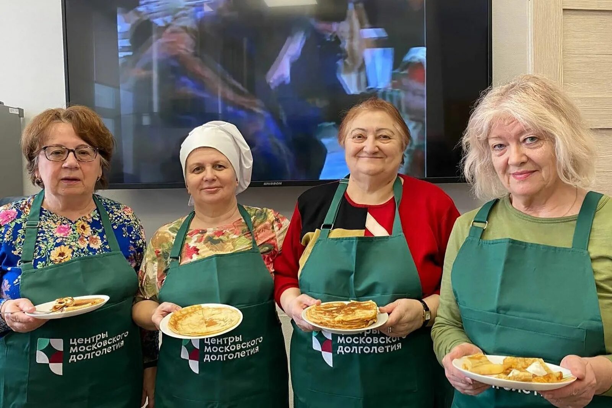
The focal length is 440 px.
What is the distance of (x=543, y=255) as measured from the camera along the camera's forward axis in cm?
117

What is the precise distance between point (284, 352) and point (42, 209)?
105cm

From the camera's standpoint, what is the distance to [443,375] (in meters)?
1.58

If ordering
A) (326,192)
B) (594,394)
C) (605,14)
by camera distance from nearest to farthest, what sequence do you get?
1. (594,394)
2. (326,192)
3. (605,14)

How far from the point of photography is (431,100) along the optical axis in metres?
2.40

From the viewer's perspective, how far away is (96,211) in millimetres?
1691

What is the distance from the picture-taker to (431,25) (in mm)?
2379

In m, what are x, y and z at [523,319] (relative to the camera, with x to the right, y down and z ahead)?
(0.57, 0.30, 1.15)

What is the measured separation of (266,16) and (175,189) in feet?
3.66

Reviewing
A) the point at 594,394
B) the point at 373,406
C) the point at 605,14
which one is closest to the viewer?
the point at 594,394

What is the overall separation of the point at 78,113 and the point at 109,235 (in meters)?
0.48

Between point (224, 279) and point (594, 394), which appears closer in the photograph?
point (594, 394)

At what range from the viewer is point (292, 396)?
2623 mm

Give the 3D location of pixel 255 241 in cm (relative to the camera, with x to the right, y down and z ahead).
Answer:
(-20, 15, 174)

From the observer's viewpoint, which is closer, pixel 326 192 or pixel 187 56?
pixel 326 192

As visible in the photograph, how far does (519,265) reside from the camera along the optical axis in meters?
1.20

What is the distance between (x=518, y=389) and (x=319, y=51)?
195 cm

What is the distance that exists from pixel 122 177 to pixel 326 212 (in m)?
1.37

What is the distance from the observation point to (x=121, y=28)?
2.42 metres

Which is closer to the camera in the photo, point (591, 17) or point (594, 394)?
point (594, 394)

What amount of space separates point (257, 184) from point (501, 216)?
1411mm

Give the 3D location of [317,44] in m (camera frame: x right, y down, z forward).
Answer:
(0.06, -0.87, 2.39)

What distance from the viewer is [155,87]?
2.43 metres
